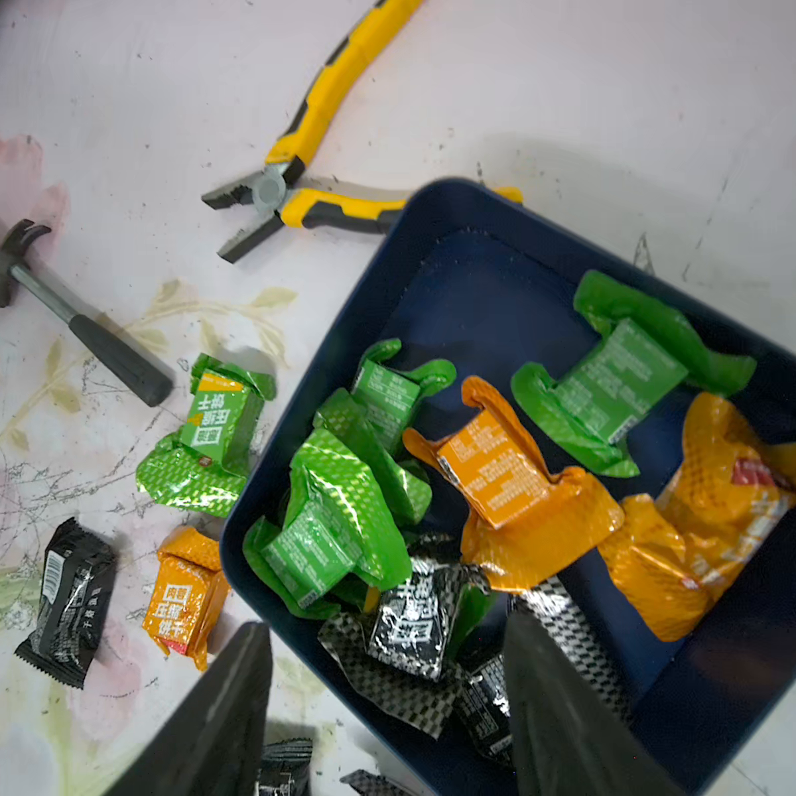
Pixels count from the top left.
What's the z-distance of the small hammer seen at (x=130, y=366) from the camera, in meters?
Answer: 0.271 m or so.
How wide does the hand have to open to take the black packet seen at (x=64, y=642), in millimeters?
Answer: My estimate is 39 mm.
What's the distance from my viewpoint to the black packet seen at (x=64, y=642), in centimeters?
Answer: Looks like 26.9 cm.
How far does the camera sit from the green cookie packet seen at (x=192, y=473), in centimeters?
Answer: Around 24.3 cm.
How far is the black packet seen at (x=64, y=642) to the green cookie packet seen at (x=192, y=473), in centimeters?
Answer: roughly 13.6 cm
